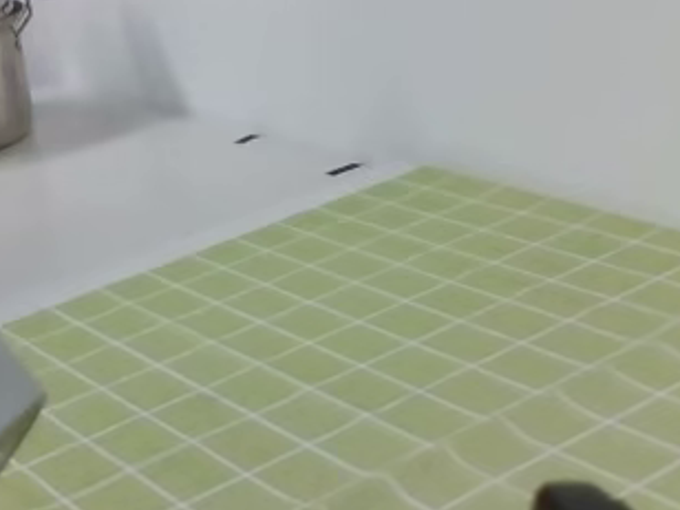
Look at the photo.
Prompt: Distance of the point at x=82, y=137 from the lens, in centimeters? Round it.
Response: 130 cm

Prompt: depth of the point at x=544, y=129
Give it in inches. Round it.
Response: 40 in

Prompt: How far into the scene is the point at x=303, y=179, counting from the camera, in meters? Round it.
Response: 1.12 m

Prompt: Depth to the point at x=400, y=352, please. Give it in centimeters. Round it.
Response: 79 cm

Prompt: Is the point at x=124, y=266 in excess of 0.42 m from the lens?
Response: yep

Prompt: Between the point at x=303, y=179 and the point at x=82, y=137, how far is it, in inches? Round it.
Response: 11 in

